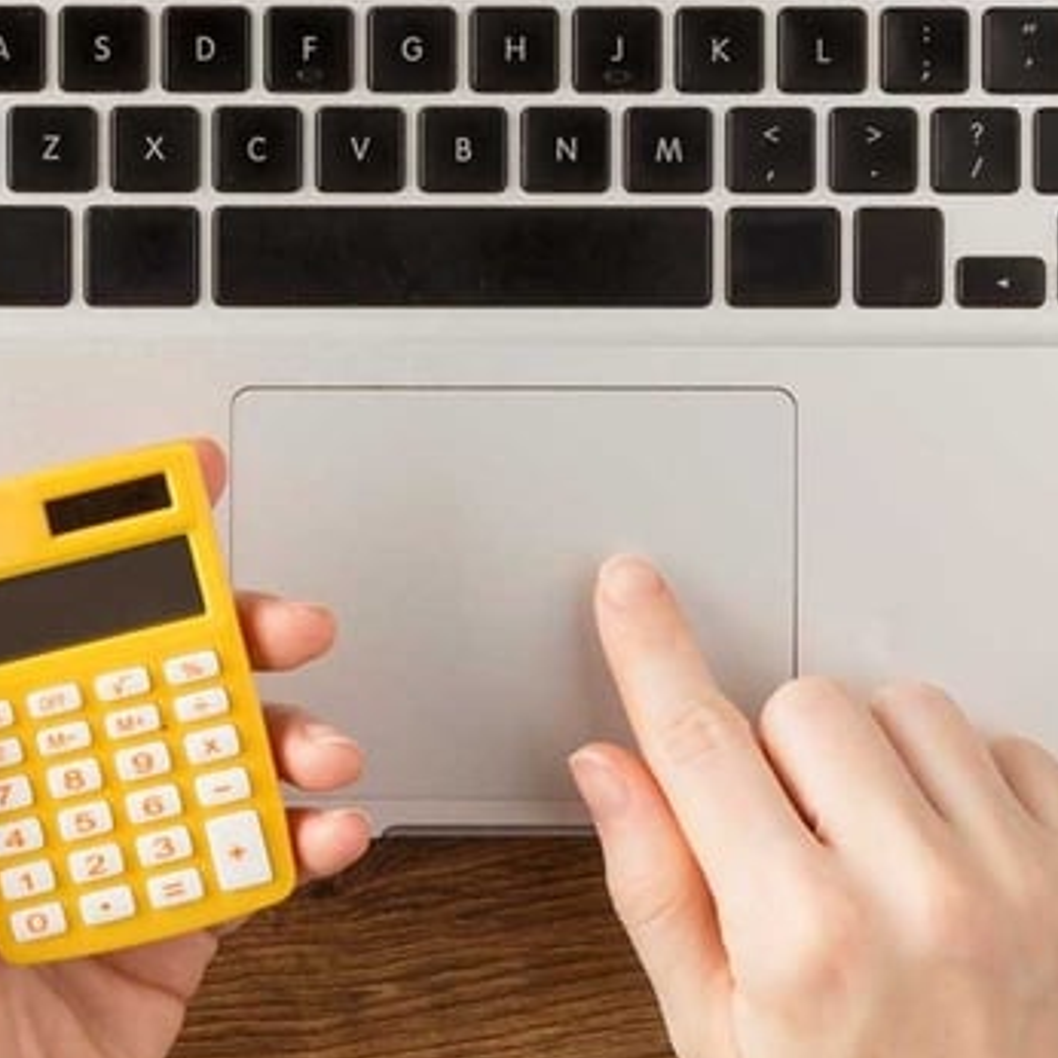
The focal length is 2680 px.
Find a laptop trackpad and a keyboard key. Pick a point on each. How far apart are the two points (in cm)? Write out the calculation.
Laptop trackpad: pixel (506, 567), depth ≈ 50.1 cm
Keyboard key: pixel (463, 258), depth ≈ 49.7 cm
Offset in the image plane ≈ 5.8 cm
Depth offset = 50.1 − 49.7 = 0.4 cm
Total distance = √(offset in the image plane² + depth offset²) = √(5.8² + 0.4²) = 5.8 cm
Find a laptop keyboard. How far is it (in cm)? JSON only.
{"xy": [515, 29], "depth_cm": 49.6}
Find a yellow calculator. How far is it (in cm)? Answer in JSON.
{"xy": [96, 707], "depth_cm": 47.1}
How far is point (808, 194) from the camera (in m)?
0.498
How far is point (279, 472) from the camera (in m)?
0.501
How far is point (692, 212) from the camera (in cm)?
49.8
